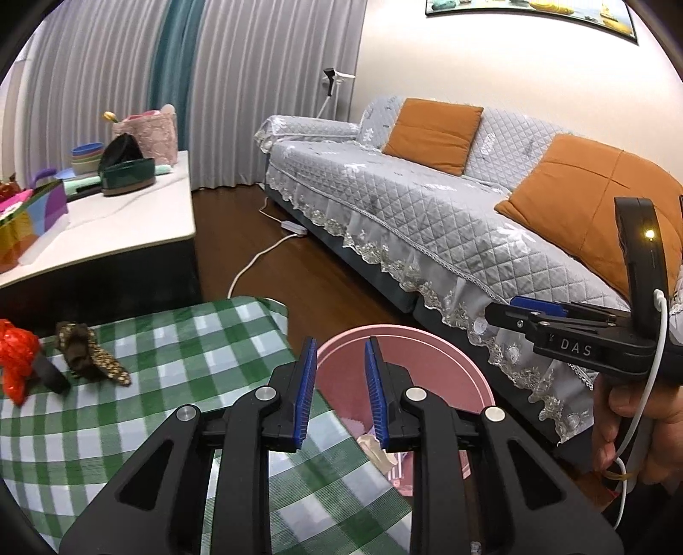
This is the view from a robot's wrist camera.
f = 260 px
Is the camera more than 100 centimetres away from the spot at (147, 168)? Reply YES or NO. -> NO
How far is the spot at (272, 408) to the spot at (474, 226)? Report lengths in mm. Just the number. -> 565
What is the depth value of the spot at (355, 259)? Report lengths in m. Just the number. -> 0.923
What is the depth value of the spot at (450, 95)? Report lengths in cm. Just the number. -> 117.7
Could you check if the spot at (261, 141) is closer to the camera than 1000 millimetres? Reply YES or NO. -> NO
